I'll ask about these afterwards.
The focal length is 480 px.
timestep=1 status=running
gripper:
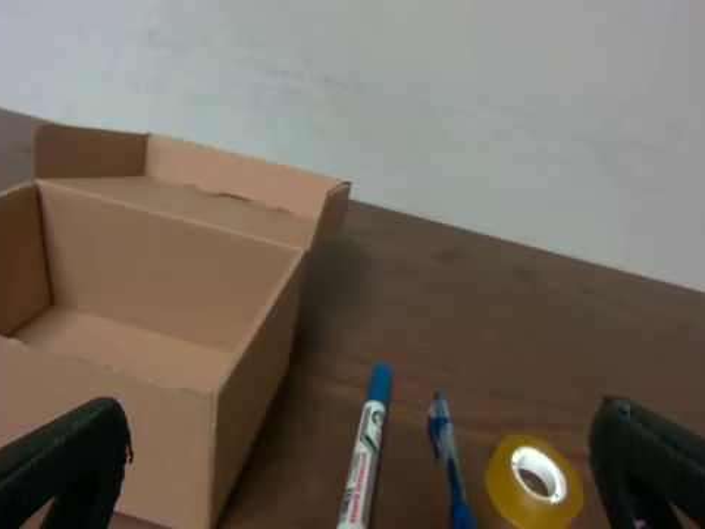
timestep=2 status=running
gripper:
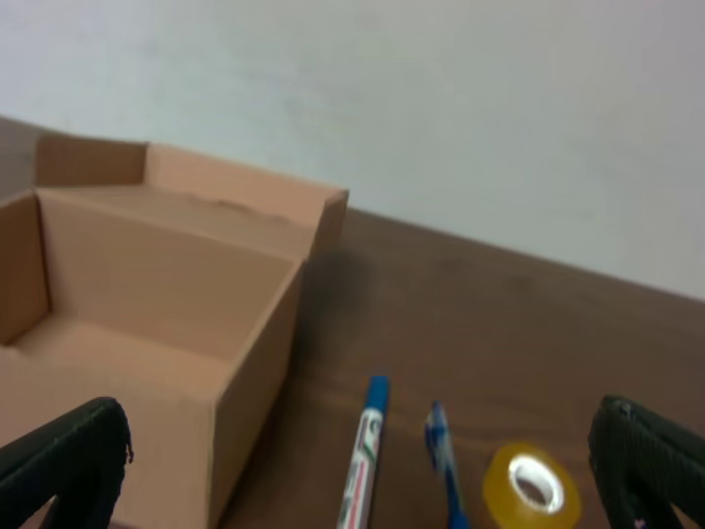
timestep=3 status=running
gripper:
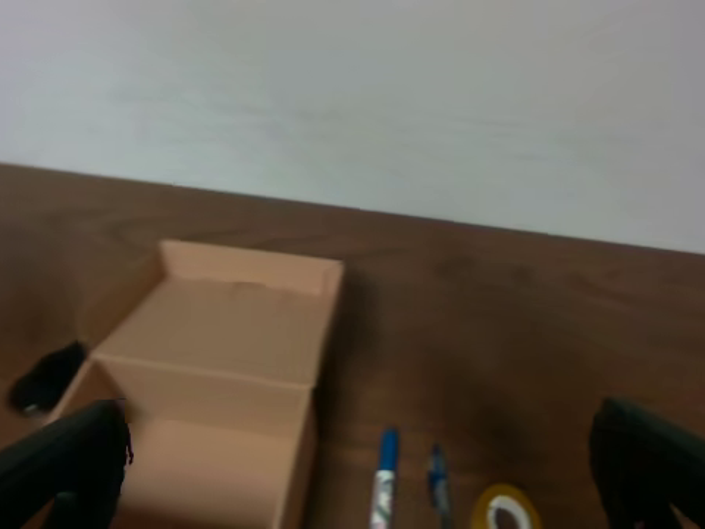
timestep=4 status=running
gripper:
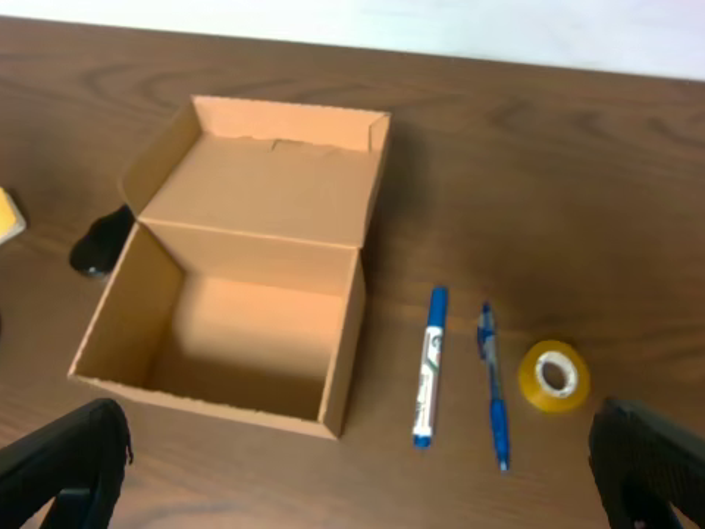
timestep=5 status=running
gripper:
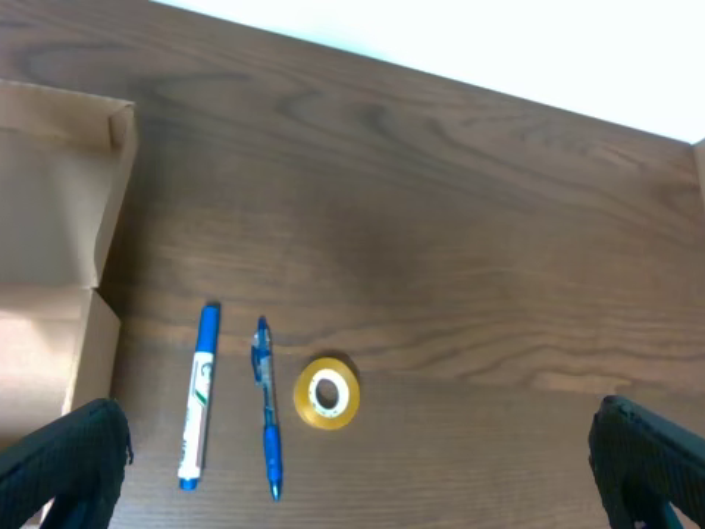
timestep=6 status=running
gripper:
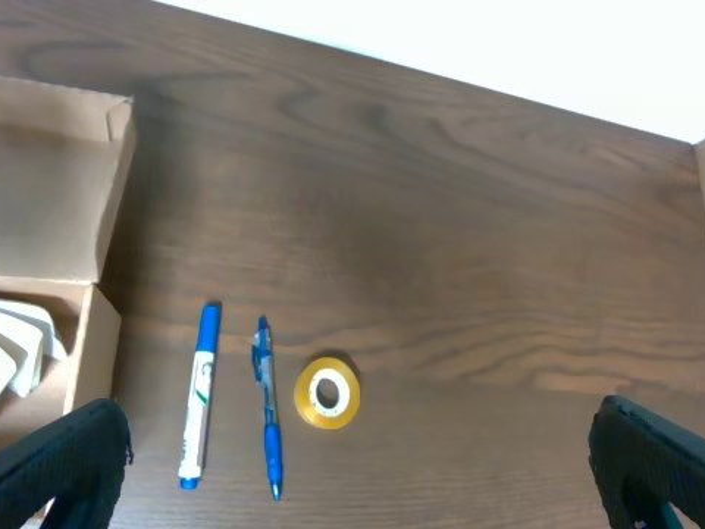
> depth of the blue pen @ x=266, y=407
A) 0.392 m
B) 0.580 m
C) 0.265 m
A
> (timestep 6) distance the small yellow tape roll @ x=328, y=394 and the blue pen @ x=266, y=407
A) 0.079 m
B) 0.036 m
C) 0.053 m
C
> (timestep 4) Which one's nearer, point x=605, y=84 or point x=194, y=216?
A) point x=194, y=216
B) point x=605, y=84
A
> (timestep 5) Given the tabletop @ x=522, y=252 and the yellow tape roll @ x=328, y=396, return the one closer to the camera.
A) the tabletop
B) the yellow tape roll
B
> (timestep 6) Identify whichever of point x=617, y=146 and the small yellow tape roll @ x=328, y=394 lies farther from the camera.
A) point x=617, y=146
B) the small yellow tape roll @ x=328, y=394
A
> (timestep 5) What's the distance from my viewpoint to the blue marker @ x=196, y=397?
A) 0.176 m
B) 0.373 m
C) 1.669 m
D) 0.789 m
B
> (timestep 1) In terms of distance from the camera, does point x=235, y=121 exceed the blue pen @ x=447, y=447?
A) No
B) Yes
B
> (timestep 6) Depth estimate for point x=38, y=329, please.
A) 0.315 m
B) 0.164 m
A
